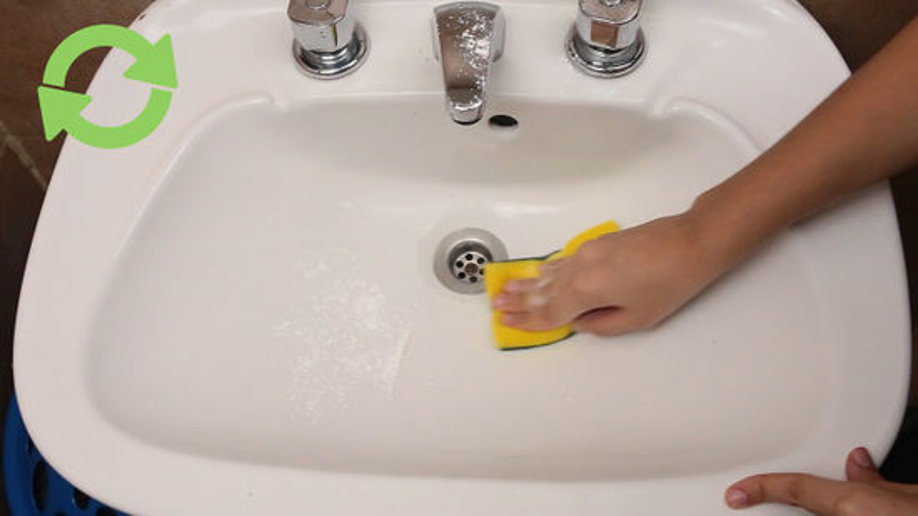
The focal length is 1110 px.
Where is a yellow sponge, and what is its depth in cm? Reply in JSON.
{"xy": [526, 273], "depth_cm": 75.1}
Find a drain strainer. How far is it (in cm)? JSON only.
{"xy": [466, 259], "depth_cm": 78.7}
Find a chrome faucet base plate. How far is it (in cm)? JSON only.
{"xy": [605, 57], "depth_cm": 71.9}
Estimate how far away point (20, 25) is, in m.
0.85
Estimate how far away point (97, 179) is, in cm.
70.3
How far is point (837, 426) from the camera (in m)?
0.62
